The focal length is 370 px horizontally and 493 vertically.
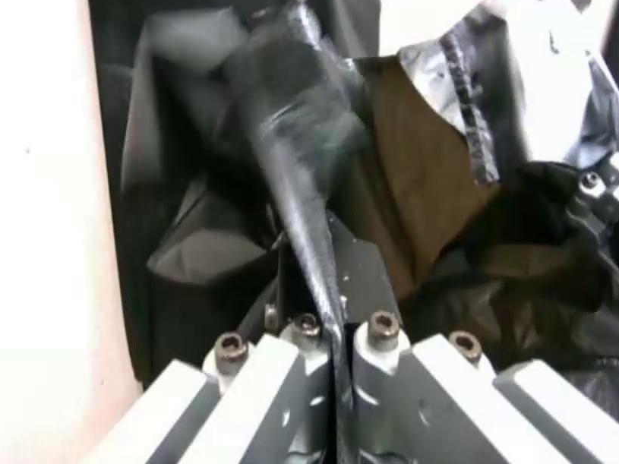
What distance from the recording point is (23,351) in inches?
11.80

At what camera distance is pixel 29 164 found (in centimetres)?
27.5

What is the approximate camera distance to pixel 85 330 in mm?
324

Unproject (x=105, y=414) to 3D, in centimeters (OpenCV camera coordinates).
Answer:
(-20.1, 13.5, 35.1)

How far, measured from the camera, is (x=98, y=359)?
33.5 cm

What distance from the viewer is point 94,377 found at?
33.7 cm

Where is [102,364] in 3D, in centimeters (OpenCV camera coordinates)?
(-19.6, 9.4, 33.8)

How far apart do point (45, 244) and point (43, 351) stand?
0.243 feet

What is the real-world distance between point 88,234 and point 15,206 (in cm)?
5.4

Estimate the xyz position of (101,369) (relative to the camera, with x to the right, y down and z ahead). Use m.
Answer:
(-0.198, 0.098, 0.339)

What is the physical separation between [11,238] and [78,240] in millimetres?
47

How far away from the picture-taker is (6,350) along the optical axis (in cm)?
29.2

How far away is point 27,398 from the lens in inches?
12.12

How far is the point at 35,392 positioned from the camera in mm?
311

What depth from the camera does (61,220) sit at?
0.970 ft
